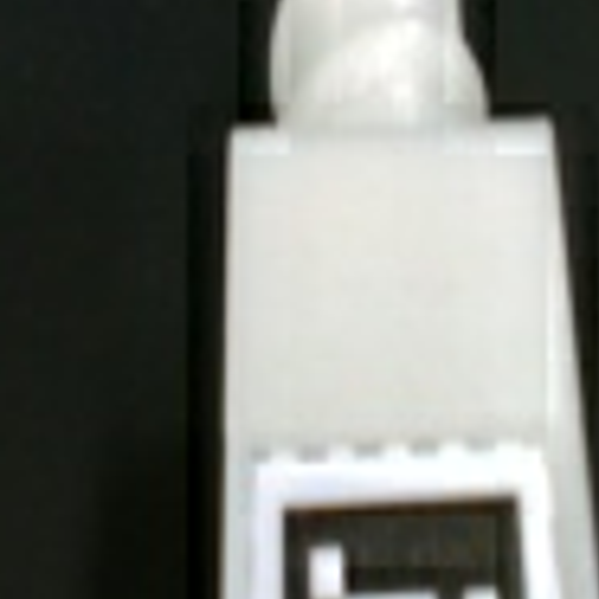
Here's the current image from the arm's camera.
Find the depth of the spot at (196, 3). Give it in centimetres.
14.2 cm.
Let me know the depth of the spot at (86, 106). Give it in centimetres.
13.6 cm.
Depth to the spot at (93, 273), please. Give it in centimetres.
12.7 cm.
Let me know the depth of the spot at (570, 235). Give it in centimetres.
13.0 cm.
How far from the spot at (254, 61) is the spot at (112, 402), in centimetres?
3.4 cm.
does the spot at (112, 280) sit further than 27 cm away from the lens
Nope.
